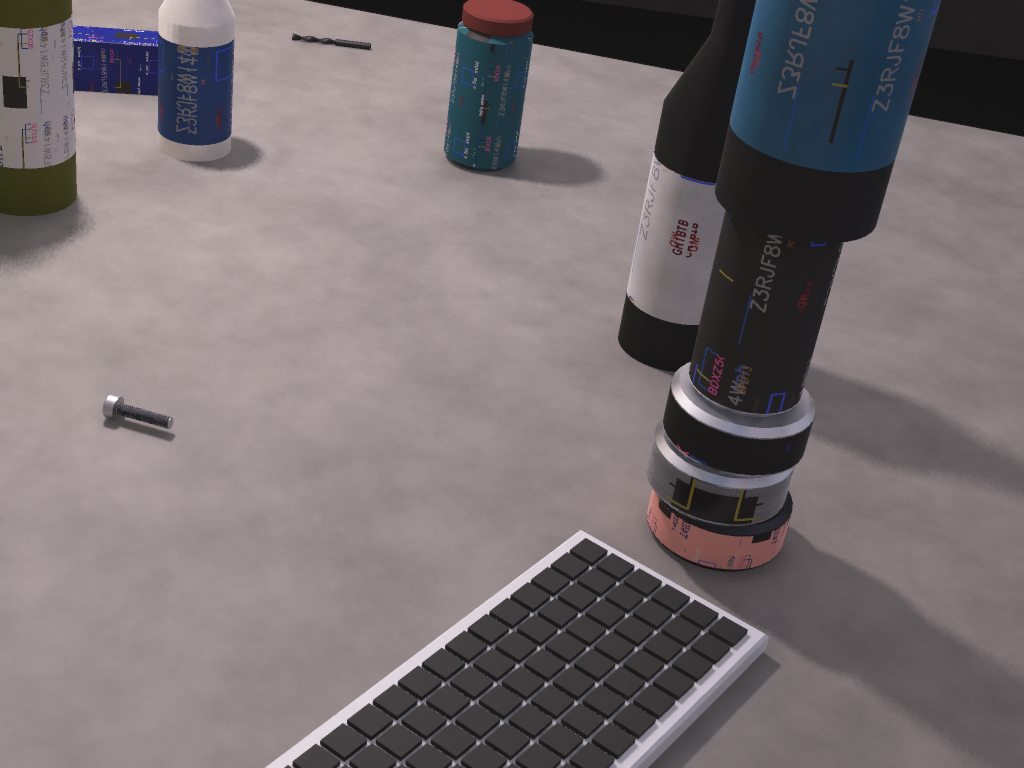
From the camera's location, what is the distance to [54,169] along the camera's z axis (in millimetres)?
1159

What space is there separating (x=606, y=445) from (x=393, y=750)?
0.33 m

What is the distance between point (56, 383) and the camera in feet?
3.23

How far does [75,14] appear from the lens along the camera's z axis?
1.53m

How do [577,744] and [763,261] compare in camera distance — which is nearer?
[577,744]

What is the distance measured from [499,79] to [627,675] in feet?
2.12

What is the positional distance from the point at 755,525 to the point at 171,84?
2.116 feet

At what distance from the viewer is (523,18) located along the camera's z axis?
1.28 m

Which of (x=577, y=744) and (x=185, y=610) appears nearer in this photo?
(x=577, y=744)

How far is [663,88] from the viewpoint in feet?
5.16

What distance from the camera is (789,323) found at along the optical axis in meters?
0.82

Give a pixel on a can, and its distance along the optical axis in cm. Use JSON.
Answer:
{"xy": [761, 319], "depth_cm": 82.4}

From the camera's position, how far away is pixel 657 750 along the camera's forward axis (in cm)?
76.6

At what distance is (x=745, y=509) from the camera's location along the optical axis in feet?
2.88

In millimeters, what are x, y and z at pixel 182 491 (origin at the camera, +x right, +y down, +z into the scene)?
(-197, 64, 907)

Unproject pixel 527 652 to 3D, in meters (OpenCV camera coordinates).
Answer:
(0.008, 0.142, 0.803)

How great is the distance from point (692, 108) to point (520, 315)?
0.22 m

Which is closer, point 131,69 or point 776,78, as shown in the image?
point 776,78
